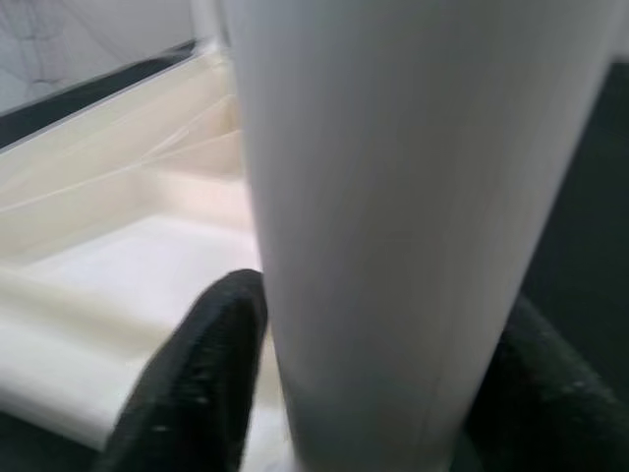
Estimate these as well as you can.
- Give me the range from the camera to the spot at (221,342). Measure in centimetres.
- about 6.8 centimetres
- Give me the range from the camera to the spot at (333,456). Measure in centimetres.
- about 7.0 centimetres
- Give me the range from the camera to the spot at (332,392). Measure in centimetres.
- about 6.2 centimetres
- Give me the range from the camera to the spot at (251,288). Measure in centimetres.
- about 7.9 centimetres
